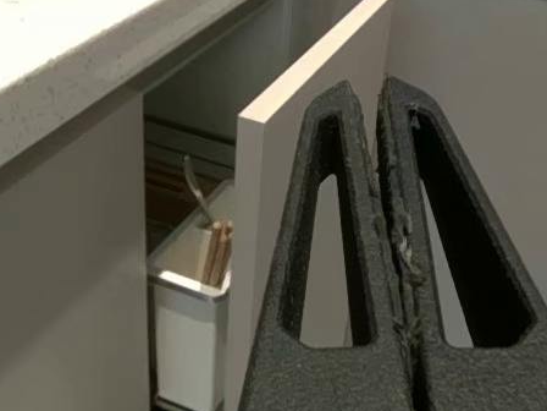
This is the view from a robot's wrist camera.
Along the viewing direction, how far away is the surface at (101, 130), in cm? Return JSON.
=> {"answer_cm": 50.5}
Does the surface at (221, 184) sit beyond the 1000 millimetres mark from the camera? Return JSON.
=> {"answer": false}
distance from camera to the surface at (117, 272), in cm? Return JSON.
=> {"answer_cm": 58.6}
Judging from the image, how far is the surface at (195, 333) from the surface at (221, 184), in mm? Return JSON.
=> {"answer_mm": 167}
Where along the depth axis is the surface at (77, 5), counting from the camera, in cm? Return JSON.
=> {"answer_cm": 44.4}
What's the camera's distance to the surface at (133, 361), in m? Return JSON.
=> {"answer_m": 0.660}
